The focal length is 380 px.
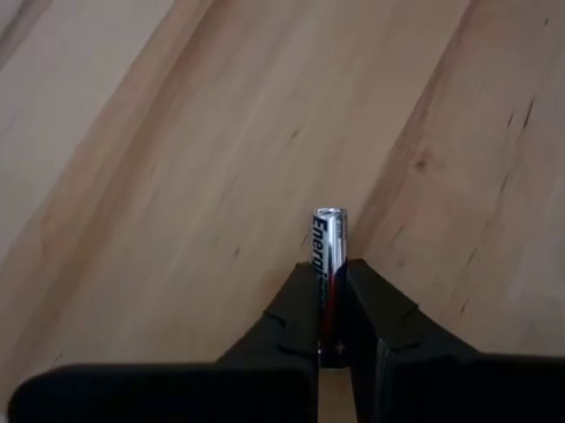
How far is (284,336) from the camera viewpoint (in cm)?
6.4

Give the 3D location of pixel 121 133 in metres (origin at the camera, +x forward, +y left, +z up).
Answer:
(0.121, 0.051, 0.025)

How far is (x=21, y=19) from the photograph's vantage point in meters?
0.13

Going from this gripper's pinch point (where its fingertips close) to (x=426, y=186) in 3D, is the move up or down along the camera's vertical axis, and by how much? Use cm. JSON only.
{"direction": "up", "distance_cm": 2.7}

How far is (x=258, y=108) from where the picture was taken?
0.384ft

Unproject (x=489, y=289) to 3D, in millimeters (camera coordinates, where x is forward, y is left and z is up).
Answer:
(101, -55, -21)

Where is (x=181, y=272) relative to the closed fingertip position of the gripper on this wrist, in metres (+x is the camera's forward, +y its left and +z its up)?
(0.001, 0.040, 0.002)

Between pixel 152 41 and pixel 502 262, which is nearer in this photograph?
pixel 502 262

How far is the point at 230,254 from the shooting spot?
0.11 m

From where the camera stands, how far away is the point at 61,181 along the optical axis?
12.0 centimetres

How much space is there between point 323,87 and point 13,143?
102mm

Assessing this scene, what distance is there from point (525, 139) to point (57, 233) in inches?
5.56

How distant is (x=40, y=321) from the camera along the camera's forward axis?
11.3 cm

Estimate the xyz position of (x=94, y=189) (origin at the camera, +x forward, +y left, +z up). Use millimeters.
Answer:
(118, 58, 7)

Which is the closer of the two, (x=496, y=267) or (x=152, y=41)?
(x=496, y=267)

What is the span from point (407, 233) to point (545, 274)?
0.04 m

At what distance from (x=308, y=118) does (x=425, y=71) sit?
37 mm

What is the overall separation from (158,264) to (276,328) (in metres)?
0.06

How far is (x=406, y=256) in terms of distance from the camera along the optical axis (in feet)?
0.34

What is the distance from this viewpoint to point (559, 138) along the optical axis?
106 mm

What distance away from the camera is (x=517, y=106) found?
10.9 cm

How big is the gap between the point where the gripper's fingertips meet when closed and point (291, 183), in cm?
2.9

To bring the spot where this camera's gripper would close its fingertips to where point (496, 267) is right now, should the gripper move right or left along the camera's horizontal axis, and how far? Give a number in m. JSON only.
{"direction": "right", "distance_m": 0.047}

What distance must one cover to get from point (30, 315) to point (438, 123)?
5.26 inches
